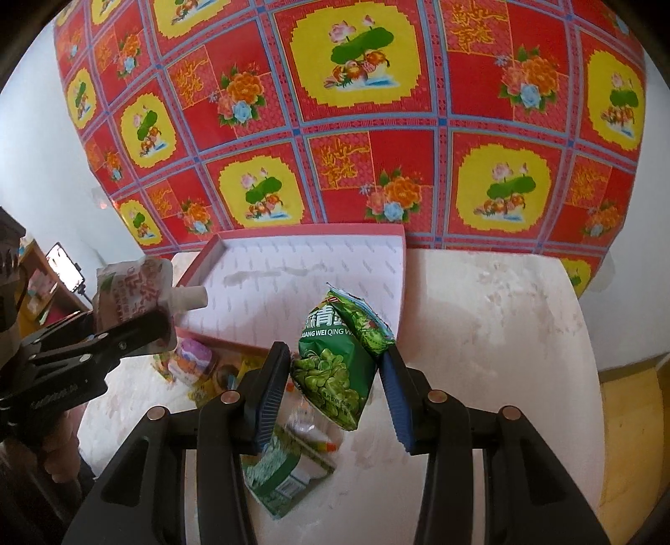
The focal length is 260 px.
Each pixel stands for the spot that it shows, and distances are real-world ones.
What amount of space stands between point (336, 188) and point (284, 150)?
0.073 metres

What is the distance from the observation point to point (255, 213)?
1.088 feet

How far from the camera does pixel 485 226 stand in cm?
26.5

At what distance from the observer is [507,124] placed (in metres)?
0.172

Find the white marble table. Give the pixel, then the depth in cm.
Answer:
(503,336), 20.2 cm

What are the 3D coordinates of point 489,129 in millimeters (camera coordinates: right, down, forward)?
(148, -144, 183)

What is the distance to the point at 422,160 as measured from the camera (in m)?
0.231

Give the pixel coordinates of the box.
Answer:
[404, 289]

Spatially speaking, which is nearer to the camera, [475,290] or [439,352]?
[439,352]

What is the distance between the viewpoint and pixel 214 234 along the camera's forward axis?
1.231 feet

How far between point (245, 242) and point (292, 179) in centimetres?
13.6

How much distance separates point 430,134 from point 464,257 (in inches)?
5.88

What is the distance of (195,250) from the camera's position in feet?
1.358

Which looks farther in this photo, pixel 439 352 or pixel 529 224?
pixel 529 224

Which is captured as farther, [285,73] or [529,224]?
[529,224]

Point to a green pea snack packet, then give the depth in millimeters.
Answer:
[339, 369], 97 millimeters

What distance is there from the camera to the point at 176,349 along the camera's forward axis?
9.71 inches

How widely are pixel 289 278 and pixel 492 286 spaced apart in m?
0.235

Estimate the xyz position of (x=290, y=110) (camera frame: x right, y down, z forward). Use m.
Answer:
(-0.046, -0.173, 0.218)

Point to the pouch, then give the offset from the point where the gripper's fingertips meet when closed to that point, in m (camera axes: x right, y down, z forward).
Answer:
(134, 294), offset (-0.136, -0.027, 0.005)

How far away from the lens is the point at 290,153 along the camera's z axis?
258mm
